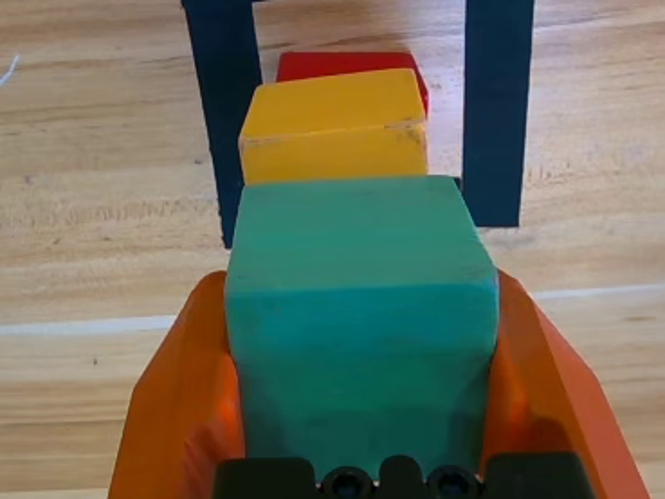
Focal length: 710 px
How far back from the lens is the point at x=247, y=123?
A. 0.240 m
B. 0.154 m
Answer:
B
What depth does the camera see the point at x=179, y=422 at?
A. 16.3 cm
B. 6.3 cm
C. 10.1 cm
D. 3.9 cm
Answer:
C
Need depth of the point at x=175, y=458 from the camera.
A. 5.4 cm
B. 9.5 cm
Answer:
B
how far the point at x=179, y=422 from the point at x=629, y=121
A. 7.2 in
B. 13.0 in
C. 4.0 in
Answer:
A
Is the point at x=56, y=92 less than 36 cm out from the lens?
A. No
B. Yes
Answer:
B
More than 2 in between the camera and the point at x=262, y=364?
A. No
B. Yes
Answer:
B
